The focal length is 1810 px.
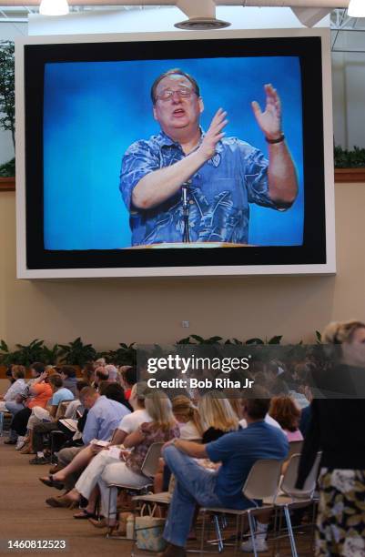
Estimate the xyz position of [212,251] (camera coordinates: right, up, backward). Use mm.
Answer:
(458, 409, -27627)

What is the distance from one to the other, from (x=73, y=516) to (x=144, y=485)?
55.3 inches

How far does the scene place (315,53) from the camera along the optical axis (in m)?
27.1

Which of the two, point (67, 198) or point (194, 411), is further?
point (67, 198)

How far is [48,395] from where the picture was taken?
23036 mm

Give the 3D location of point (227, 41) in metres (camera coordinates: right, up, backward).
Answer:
(0.67, 3.59, -27.42)

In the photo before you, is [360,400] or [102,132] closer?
[360,400]

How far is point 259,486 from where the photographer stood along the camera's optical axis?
34.0 ft

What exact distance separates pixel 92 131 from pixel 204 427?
17.2 metres

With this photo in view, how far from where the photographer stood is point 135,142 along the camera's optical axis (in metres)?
27.9

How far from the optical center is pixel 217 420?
10949mm

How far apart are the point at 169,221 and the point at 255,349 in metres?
18.2

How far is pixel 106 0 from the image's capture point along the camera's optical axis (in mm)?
26833

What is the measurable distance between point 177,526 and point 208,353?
1.54 metres

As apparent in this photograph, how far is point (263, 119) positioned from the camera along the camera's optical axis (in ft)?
90.3

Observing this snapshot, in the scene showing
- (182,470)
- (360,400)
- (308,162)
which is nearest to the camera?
(360,400)

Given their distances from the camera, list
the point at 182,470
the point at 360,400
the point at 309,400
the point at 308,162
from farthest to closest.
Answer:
the point at 308,162
the point at 182,470
the point at 309,400
the point at 360,400

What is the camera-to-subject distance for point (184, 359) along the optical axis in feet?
32.0

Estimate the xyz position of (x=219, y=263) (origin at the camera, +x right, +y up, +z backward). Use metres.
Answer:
(0.57, 0.23, -27.57)

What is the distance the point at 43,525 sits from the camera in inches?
527

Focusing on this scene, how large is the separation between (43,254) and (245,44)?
4.46 meters

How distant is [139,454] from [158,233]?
14997mm

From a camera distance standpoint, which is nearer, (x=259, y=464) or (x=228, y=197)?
(x=259, y=464)
